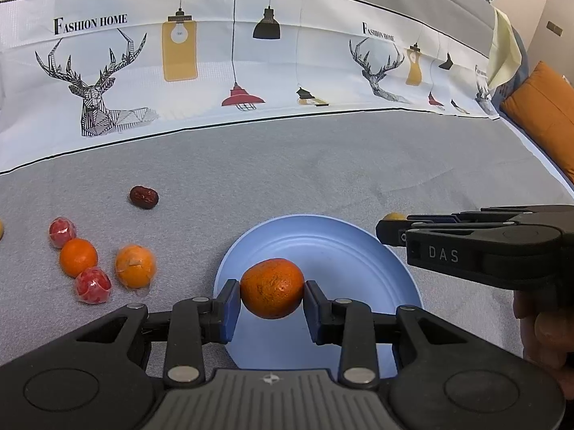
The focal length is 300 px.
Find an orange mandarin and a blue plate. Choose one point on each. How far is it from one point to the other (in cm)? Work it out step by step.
Orange mandarin: pixel (272, 288), depth: about 14.3 cm
Blue plate: pixel (346, 243), depth: about 31.1 cm
Difference across the image: about 7.8 cm
Depth difference = 31.1 - 14.3 = 16.8 cm
Total distance = sqrt(difference across the image^2 + depth difference^2) = sqrt(7.8^2 + 16.8^2) = 18.5 cm
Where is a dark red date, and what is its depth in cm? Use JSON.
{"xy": [143, 197], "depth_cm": 29.7}
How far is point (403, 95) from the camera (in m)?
0.695
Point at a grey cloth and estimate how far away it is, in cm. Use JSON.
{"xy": [322, 171], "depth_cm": 40.5}
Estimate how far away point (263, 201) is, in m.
0.347
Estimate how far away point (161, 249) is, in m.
0.275
